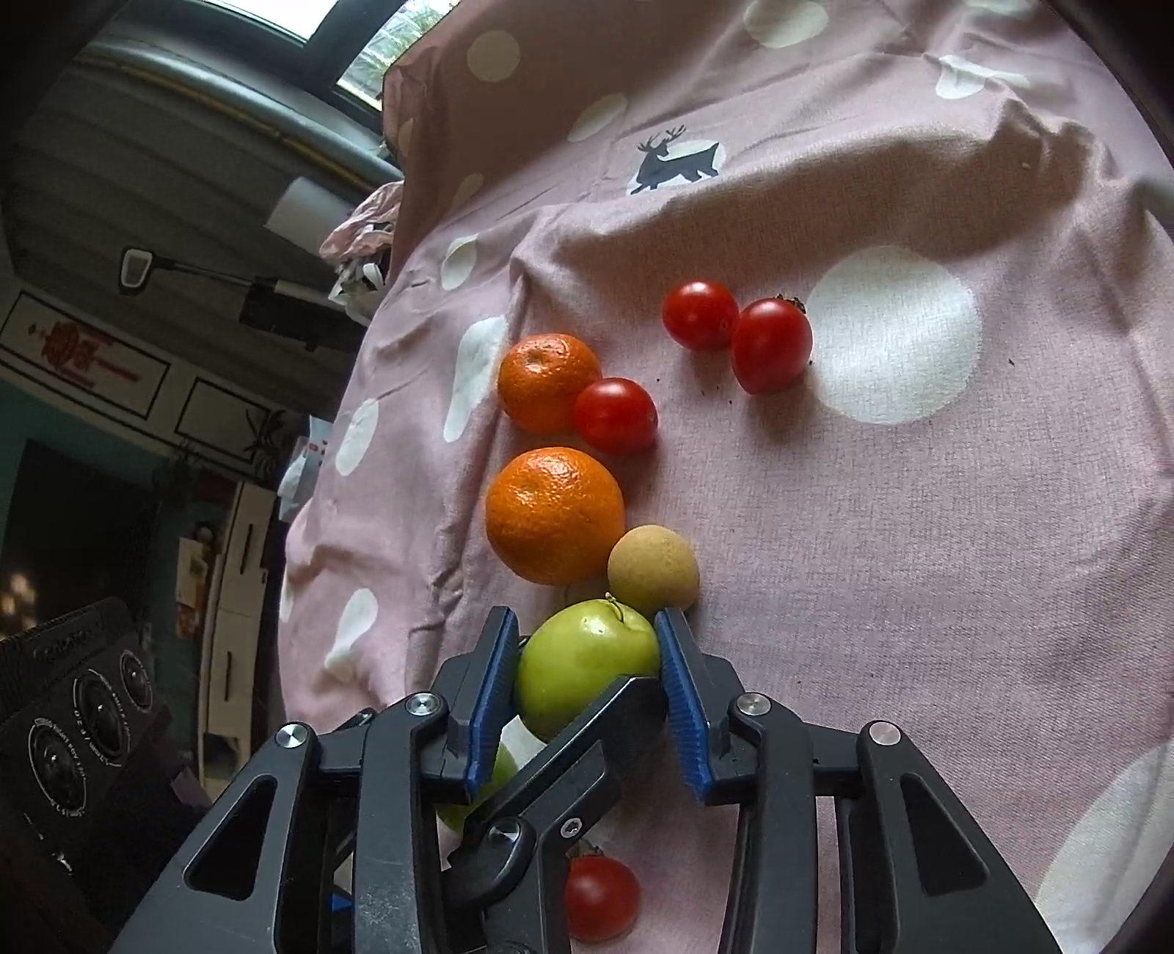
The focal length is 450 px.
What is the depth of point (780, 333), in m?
0.12
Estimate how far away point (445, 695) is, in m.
0.08
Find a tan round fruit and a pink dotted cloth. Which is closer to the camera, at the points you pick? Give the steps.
Tan round fruit: at (651, 569), depth ~ 12.3 cm
Pink dotted cloth: at (918, 551), depth ~ 9.3 cm
Compare the depths: 9.3 < 12.3
Closer to the camera: pink dotted cloth
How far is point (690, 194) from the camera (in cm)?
14.6
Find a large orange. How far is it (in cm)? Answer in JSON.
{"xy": [555, 514], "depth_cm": 13.1}
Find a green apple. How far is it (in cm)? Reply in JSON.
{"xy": [588, 661], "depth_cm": 10.1}
